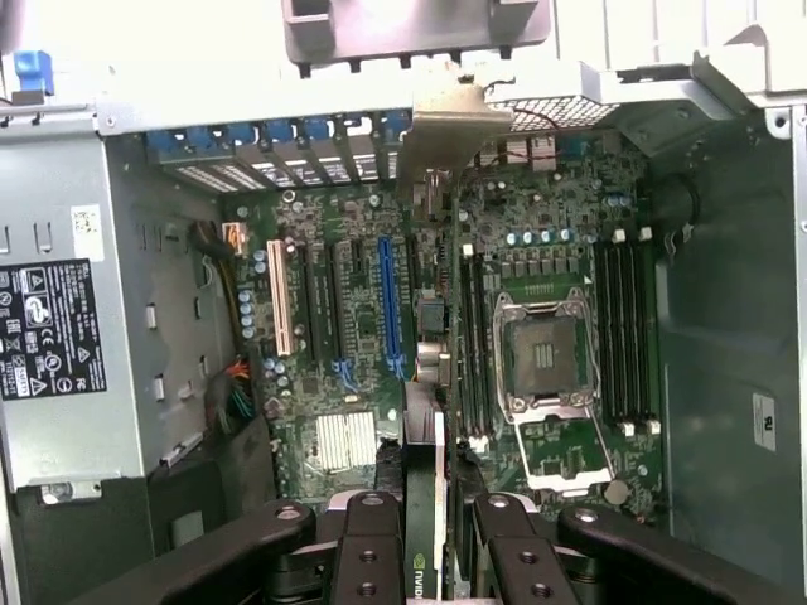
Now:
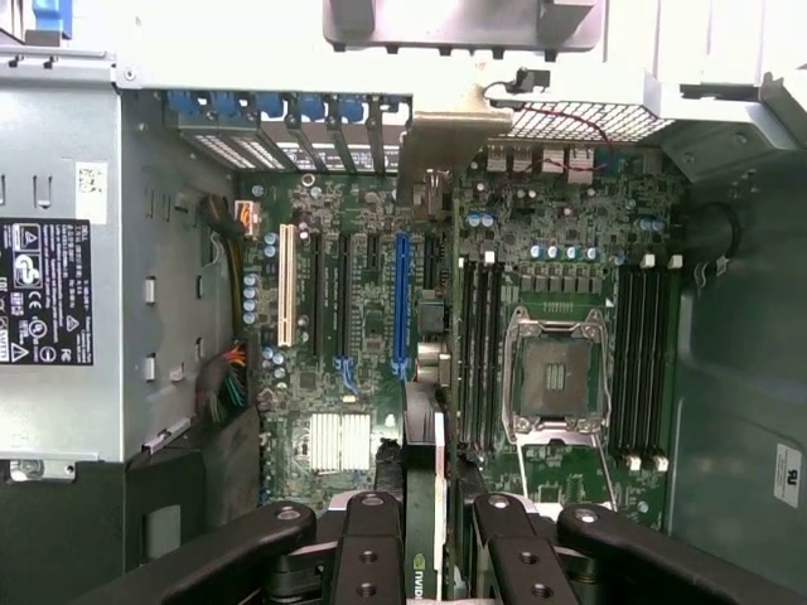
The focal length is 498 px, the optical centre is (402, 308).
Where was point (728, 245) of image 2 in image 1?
[690, 212]
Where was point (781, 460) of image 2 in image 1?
[757, 409]
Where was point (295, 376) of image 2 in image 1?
[298, 382]
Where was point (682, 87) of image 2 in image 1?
[620, 73]
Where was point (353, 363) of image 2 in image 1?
[351, 364]
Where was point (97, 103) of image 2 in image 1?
[84, 151]
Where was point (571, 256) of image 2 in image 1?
[546, 239]
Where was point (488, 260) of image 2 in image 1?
[467, 252]
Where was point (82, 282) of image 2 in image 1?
[88, 316]
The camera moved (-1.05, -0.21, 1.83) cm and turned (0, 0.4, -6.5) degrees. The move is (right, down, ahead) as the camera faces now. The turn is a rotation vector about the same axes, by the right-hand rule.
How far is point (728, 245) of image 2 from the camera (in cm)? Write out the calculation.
In image 1: (690, 212)
Lens distortion: small
Without the rotation = (690, 212) rotated by (0, -0.4, 6.5) degrees = (694, 245)
Parallax in x = 694 - 728 = -34 px
Pixels from centre = 694 - 402 = 292 px
Depth = (focal length · move right - pixels from centre · move ahead) / parallax = (498 · (-1.05) - 292 · 1.83) / (-34) = (-522.9 - 534.36) / (-34) = -1057.26 / (-34) = 31.1 cm
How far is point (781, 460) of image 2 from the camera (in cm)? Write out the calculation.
In image 1: (757, 409)
Lens distortion: small
Without the rotation = (757, 409) rotated by (0, -0.4, 6.5) degrees = (738, 448)
Parallax in x = 738 - 781 = -43 px
Pixels from centre = 738 - 402 = 336 px
Depth = (focal length · move right - pixels from centre · move ahead) / parallax = (498 · (-1.05) - 336 · 1.83) / (-43) = (-522.9 - 614.88) / (-43) = -1137.78 / (-43) = 26.5 cm
